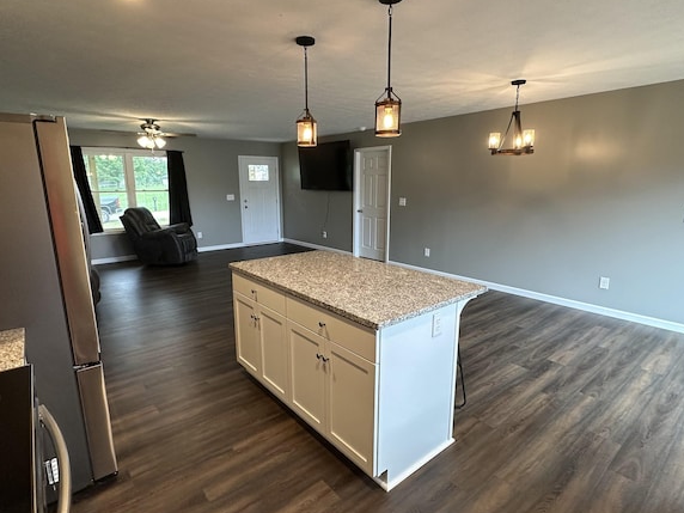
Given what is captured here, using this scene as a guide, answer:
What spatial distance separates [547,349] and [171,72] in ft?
12.9

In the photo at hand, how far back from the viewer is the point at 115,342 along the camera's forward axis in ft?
11.0

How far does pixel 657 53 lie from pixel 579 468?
9.14 feet

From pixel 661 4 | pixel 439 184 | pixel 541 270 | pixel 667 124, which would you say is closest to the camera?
pixel 661 4

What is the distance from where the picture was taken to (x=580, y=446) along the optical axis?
2109 millimetres

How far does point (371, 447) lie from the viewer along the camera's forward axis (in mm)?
1737

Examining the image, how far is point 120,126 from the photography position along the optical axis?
5638 mm

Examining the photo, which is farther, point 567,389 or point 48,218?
point 567,389

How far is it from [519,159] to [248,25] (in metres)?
3.59

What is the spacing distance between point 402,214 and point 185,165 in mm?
4304

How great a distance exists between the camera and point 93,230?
6.24 meters

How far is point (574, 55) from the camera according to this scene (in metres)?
2.62

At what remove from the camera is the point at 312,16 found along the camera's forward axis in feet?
6.48

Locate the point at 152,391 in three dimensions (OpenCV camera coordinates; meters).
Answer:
(-1.35, 0.96, 2.60)

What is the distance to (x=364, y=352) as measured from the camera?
166cm

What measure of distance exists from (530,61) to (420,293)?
2097mm

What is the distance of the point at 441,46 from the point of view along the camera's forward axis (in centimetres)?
241

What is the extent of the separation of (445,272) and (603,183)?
223 centimetres

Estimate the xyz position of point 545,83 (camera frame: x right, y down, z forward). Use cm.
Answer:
(186, -159, 337)

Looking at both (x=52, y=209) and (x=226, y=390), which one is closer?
(x=52, y=209)

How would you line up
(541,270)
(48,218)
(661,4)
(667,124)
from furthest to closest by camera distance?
1. (541,270)
2. (667,124)
3. (661,4)
4. (48,218)

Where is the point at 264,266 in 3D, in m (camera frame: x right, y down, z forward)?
(-0.54, 0.07, 2.54)
